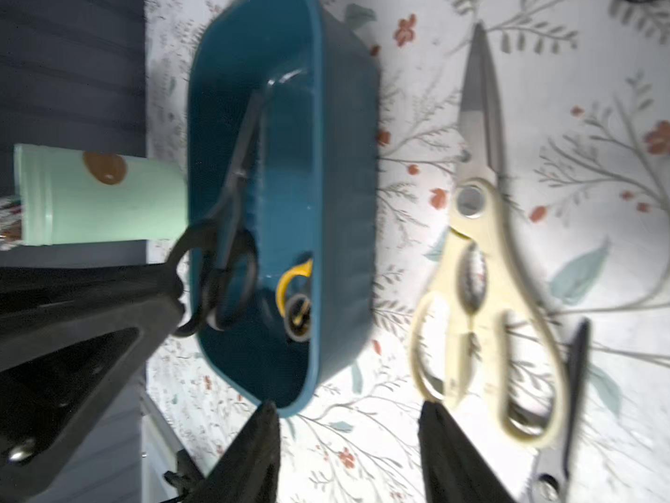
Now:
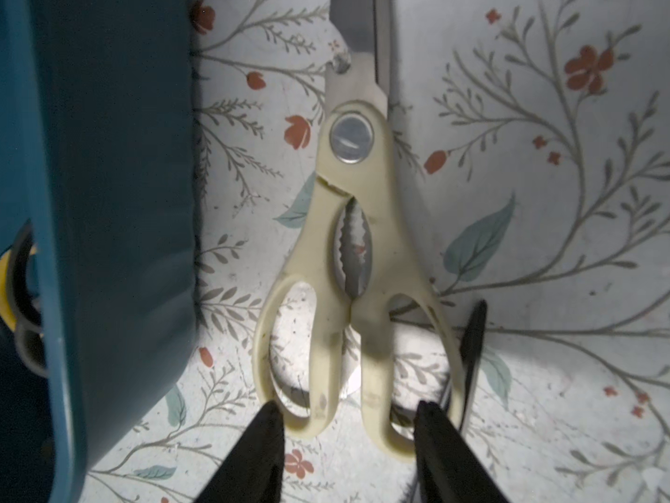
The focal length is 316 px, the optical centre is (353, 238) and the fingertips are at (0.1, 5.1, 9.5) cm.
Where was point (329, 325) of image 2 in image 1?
[457, 331]
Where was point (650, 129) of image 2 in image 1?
out of view
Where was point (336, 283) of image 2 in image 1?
[462, 300]
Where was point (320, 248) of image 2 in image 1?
[451, 275]
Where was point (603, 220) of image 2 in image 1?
out of view
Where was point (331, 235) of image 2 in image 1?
[459, 266]
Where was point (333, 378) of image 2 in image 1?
[461, 371]
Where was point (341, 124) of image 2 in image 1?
[464, 193]
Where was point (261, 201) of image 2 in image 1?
[415, 243]
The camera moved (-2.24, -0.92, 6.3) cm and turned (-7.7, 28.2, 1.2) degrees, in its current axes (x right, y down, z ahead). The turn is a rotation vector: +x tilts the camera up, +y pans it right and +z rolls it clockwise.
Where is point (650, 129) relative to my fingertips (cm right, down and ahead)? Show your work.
Same point in image 1: out of view, so can't triangulate
Depth ≈ 9.6 cm
Right of the camera ≈ 9.1 cm
Down from the camera ≈ -3.1 cm
From the fingertips = (right, down, depth) - fingertips = (9.1, -3.1, 9.6) - (0.1, 5.1, 9.5) = (9.0, -8.2, 0.1) cm
Is that point where the fingertips would close? no
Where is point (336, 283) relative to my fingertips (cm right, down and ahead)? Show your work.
Same point in image 1: (462, 300)
Lens distortion: small
With the camera's turn undone = (462, 300) rotated by (7.7, -28.2, -1.2) degrees = (302, 254)
Shift in x = 302 - 336 = -34 px
Pixels from centre = 302 - 353 = -51 px
Depth = (focal length × move right - pixels from centre × move ahead) / shift = (316 × (-2.24) - (-51) × 6.3) / (-34) = (-707.84 - (-321.3)) / (-34) = -386.54 / (-34) = 11.4 cm
Right of the camera = (x - centre x) × depth / focal length = (336 - 353) × 11.4 / 316 = -0.6 cm
Down from the camera = (y - centre y) × depth / focal length = (283 - 238) × 11.4 / 316 = 1.6 cm
From the fingertips = (right, down, depth) - fingertips = (-0.6, 1.6, 11.4) - (0.1, 5.1, 9.5) = (-0.7, -3.5, 1.9) cm
Is that point where the fingertips would close? no
